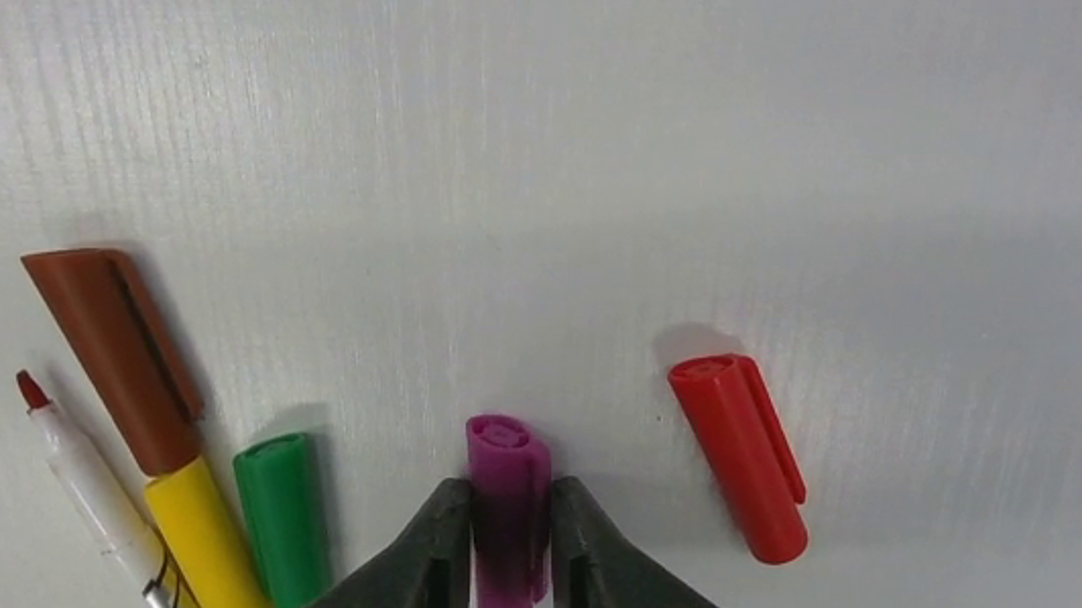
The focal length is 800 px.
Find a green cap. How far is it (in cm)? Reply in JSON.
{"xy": [279, 484], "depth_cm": 14.1}
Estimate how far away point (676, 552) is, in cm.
15.4
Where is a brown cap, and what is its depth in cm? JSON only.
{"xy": [98, 297], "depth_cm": 12.8}
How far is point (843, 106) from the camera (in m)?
0.123
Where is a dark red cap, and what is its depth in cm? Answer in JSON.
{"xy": [720, 393], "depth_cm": 13.2}
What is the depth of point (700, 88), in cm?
12.2
